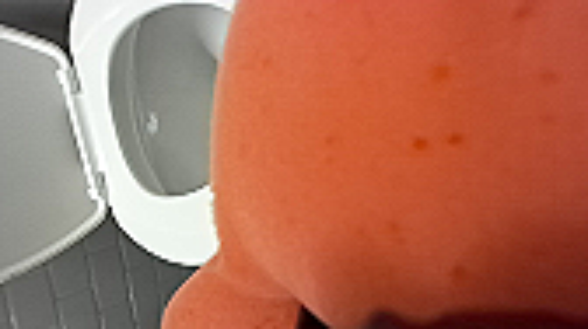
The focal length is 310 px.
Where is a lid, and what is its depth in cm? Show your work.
Pixel: (50, 204)
Opposite edges: (52, 47), (52, 253)
Size in the image = 253 − 47 = 206 px
True size ≈ 31.2 cm
Distance from the camera = focal length × true size ÷ size in the image = 310 × 31.2 ÷ 206 = 47.0 cm
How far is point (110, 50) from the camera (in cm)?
41.5
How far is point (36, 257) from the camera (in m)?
0.438
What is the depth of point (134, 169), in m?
0.450
